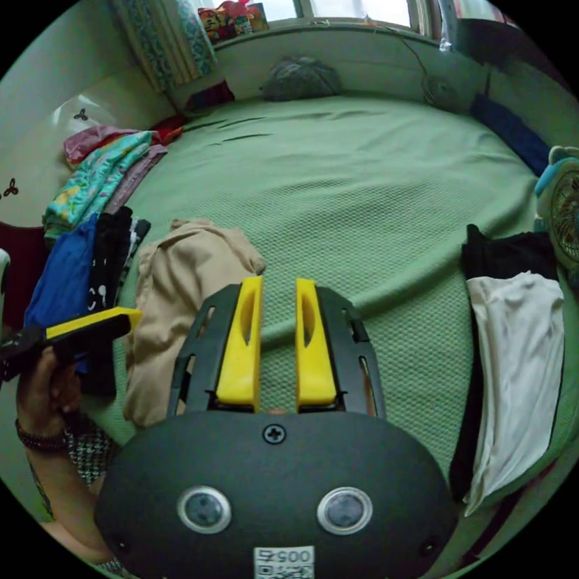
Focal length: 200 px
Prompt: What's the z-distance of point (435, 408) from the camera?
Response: 172 mm

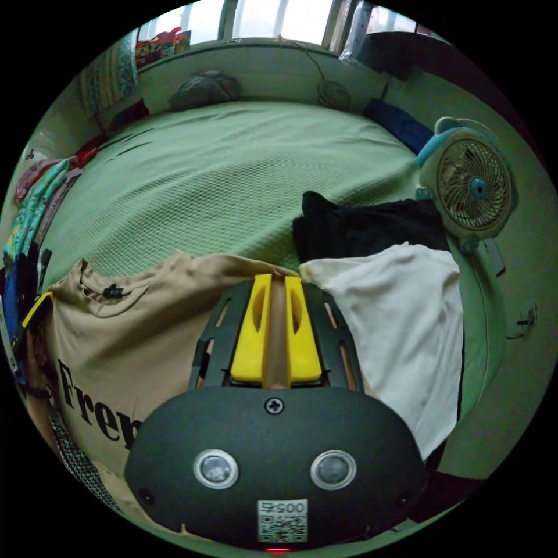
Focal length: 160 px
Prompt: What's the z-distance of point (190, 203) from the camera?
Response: 209 mm

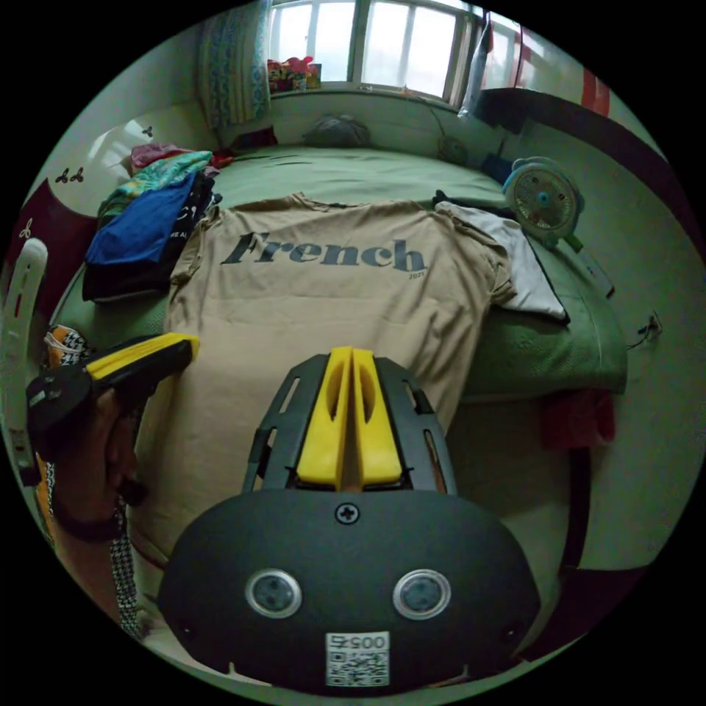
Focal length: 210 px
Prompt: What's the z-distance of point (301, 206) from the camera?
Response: 404 mm

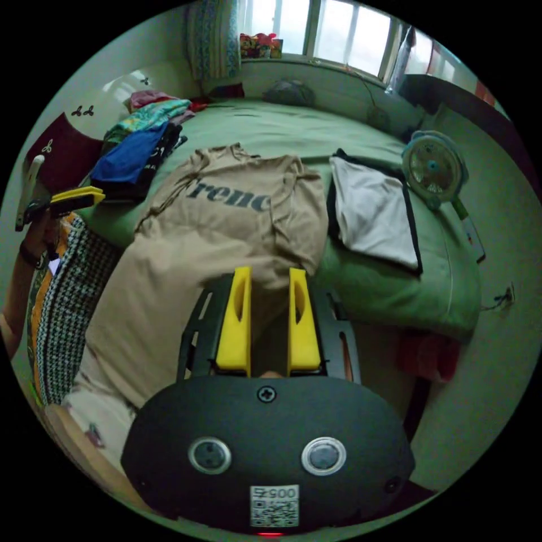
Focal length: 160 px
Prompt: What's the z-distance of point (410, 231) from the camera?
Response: 325 mm

